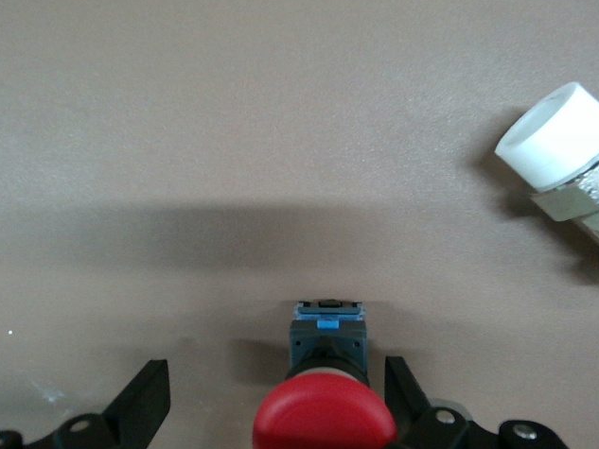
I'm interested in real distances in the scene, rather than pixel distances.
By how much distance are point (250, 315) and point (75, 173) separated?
0.11 metres

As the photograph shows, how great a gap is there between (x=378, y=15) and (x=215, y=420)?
0.21 meters

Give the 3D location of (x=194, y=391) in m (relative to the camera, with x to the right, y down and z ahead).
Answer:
(-0.054, 0.086, 0.186)

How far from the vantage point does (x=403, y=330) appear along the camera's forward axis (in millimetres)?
172

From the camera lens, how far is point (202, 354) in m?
0.18

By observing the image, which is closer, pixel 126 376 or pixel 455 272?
pixel 455 272

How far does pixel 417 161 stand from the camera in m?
0.16

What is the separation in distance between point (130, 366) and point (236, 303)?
6.7cm

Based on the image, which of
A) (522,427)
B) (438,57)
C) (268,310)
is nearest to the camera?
(522,427)

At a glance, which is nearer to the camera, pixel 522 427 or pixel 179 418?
pixel 522 427

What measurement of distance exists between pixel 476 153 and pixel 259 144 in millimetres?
96

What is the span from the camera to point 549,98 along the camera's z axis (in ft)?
0.43

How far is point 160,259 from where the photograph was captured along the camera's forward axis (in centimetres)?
17.9

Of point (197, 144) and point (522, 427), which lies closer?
point (522, 427)

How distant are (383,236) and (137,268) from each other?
121 mm

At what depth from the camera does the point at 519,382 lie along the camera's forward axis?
0.557 ft

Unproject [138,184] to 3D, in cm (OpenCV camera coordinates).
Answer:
(-7.7, -1.9, 17.6)

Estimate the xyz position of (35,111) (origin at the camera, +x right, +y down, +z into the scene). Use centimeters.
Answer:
(-12.7, -5.5, 17.6)

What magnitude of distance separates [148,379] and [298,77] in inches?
5.40

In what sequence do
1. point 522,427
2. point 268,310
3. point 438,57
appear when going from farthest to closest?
point 268,310 → point 438,57 → point 522,427

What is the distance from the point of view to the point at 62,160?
17.8 centimetres

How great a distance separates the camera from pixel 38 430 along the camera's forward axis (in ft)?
0.65

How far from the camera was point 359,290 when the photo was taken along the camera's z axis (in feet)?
0.56
